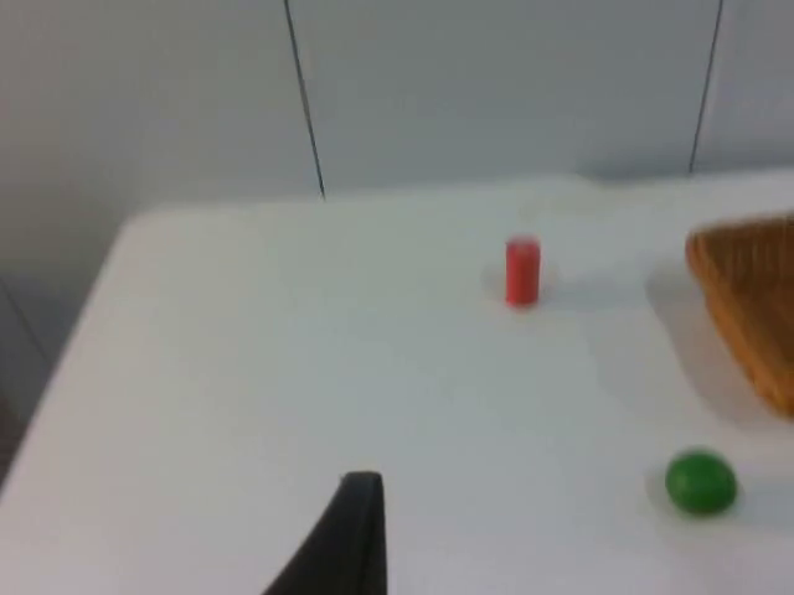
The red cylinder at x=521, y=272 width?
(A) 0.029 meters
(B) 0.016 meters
(A)
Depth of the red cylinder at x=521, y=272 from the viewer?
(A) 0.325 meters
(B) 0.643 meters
(B)
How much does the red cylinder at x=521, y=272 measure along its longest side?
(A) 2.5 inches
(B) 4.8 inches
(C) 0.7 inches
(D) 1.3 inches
(A)
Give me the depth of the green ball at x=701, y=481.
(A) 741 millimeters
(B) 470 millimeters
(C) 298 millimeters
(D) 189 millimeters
(B)
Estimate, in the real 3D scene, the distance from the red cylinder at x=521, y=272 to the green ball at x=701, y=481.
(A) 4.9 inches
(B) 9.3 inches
(B)
